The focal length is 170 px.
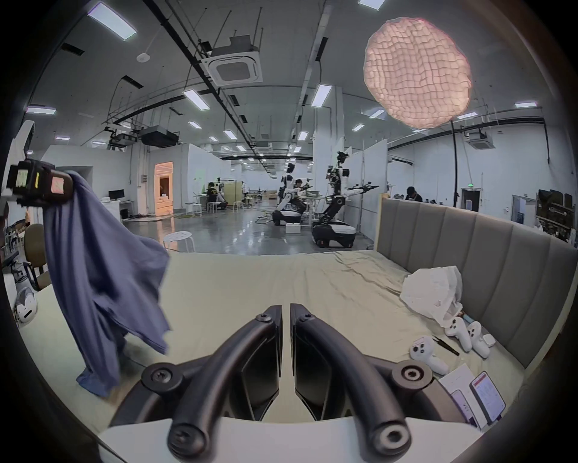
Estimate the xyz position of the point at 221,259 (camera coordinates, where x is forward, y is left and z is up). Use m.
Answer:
(0.879, 0.369, -0.150)

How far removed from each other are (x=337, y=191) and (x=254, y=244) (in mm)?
1588

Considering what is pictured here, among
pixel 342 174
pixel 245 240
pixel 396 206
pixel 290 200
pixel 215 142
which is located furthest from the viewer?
pixel 215 142

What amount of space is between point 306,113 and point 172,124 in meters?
5.47

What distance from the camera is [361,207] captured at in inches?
129.01

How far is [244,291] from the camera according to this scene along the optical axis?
0.60m

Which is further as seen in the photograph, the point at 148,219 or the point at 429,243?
the point at 148,219

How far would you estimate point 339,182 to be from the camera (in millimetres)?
2424

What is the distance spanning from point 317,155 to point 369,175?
321.5 cm

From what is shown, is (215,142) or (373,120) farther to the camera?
(215,142)

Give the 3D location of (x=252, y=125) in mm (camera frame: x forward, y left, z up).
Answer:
(6777, 1696, 4893)

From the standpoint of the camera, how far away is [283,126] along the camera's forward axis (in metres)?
6.83

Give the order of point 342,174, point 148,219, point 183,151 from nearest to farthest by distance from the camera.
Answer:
point 342,174
point 148,219
point 183,151

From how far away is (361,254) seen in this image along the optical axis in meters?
0.98

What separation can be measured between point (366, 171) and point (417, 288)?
2.98m

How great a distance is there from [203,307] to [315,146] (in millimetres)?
6087

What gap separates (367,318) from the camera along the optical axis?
1.465 feet

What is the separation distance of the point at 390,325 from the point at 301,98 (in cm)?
627.3

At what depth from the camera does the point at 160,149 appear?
17.760ft

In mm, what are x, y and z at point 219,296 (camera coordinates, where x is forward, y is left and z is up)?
(555, 249, -229)

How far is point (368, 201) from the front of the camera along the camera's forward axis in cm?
292.4

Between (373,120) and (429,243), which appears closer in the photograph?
(429,243)

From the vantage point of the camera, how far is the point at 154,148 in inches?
210.38
